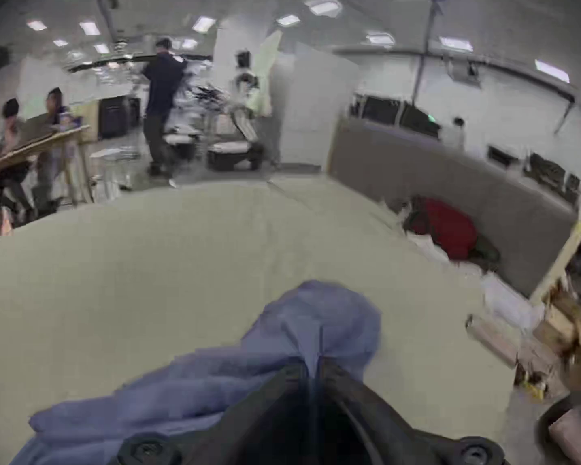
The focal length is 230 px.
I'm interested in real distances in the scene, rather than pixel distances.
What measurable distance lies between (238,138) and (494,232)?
300.2cm

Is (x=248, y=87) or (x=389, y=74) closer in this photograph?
(x=248, y=87)

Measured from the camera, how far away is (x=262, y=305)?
380mm

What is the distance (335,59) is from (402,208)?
291.3cm

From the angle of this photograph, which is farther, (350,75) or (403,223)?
(350,75)

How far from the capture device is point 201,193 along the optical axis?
813mm

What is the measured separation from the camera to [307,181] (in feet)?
3.574

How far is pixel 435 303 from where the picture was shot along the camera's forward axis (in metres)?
0.430

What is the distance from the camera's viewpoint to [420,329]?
0.361 m

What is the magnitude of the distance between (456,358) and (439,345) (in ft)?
0.144

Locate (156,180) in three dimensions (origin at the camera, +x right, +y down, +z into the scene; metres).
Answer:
(-1.546, -0.628, 2.364)

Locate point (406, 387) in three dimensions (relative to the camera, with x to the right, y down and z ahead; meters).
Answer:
(0.169, 0.225, 0.257)

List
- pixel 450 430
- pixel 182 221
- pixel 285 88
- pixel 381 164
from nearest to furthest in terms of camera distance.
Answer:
pixel 450 430 < pixel 182 221 < pixel 381 164 < pixel 285 88

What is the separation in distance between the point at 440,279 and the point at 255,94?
3.140m

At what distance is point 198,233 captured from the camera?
22.29 inches

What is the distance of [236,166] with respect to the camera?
2.761 meters

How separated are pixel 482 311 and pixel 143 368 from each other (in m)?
0.705

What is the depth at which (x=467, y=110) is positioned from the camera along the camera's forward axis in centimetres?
408.3

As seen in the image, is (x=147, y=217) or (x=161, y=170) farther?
(x=161, y=170)

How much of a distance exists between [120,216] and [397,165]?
1.005 meters

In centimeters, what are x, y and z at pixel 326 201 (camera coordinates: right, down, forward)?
(13.6, -12.3, 88.1)

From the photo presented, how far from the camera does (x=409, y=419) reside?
21.0 cm

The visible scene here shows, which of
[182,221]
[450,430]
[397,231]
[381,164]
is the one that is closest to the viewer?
[450,430]
